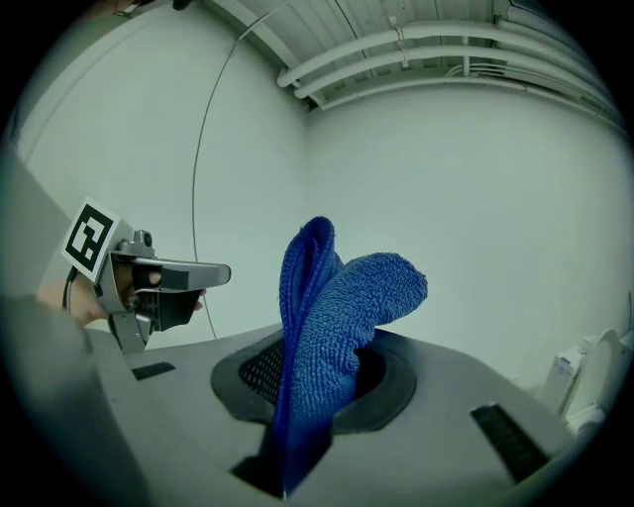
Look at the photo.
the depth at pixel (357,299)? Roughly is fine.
7cm.

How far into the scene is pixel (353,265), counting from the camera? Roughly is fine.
8cm.

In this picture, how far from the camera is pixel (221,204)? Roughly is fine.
56cm.

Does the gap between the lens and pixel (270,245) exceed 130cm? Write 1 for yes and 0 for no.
0

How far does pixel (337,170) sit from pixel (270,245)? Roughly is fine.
75cm.

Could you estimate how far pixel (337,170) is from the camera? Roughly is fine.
106cm.

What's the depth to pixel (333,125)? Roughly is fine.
110cm.

